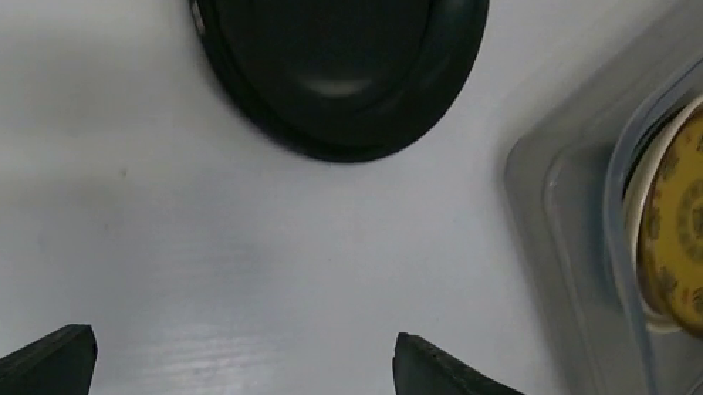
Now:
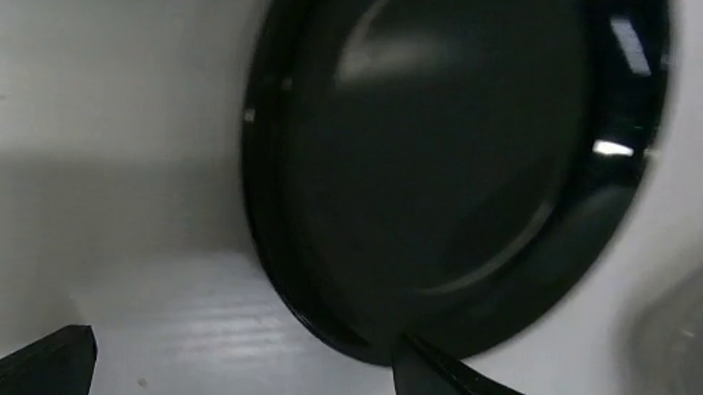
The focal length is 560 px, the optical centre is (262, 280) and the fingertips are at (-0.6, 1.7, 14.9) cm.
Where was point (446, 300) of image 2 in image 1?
[357, 99]
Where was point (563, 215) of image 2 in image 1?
[432, 14]
